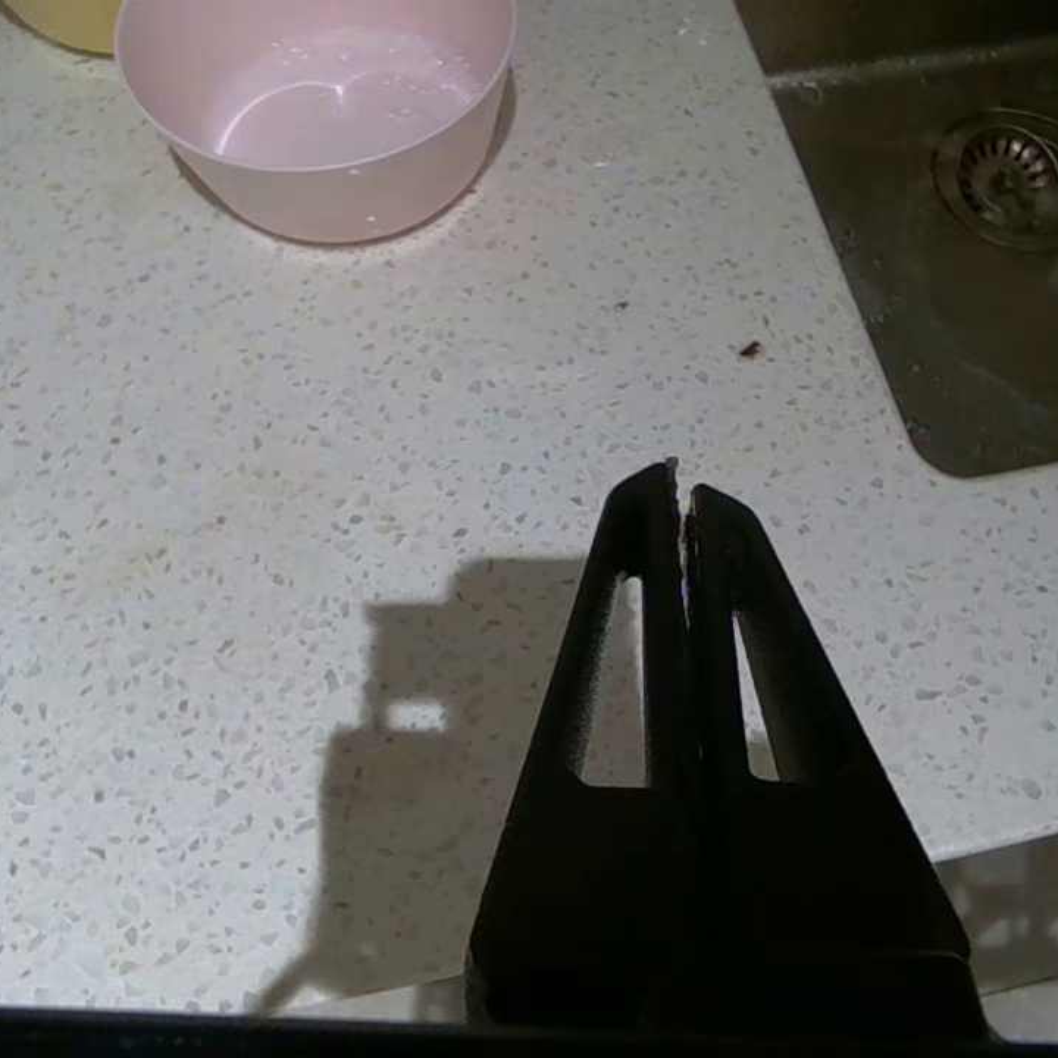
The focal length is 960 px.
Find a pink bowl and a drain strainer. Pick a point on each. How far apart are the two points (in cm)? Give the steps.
Pink bowl: pixel (319, 100), depth ~ 34.0 cm
Drain strainer: pixel (1019, 166), depth ~ 61.3 cm
Offset across the image ~ 38.6 cm
Depth offset = 61.3 - 34.0 = 27.3 cm
Total distance = sqrt(offset across the image**2 + depth offset**2) = sqrt(38.6**2 + 27.3**2) = 47.3 cm
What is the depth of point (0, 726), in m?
0.256
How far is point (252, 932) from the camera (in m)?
0.235
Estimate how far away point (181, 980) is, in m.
0.231
